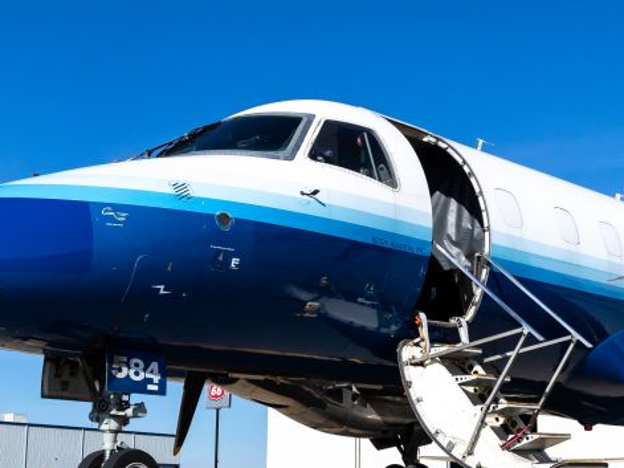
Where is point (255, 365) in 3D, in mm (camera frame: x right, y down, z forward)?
(-598, 1394, 11041)

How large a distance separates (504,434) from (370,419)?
90.7 inches

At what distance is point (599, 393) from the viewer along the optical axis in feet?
42.5

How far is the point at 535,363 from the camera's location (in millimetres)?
12138

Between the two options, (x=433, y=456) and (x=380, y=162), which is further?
(x=433, y=456)

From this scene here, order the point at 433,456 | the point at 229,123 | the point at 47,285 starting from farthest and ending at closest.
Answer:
the point at 433,456, the point at 229,123, the point at 47,285

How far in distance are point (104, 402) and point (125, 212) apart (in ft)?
6.46

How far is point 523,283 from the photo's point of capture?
11874mm

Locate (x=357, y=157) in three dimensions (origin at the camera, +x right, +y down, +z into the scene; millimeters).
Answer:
(485, -809, 11049)

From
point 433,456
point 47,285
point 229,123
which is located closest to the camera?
point 47,285

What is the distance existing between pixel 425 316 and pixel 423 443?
3426 mm

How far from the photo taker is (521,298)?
11917mm

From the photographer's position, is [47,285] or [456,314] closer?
[47,285]

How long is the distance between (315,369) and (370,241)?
5.79 ft

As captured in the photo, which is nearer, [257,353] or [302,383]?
[257,353]

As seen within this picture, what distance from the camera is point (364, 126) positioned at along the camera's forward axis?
1121cm

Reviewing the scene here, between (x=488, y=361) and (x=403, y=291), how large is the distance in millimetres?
1605

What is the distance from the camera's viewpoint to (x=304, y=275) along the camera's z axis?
10.2 metres

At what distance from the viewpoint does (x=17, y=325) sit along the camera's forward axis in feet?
30.4

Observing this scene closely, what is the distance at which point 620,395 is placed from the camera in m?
13.1

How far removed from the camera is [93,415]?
10250 mm

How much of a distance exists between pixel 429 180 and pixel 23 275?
564cm

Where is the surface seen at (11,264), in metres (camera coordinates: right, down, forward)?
(-2.49, 0.27, 9.03)
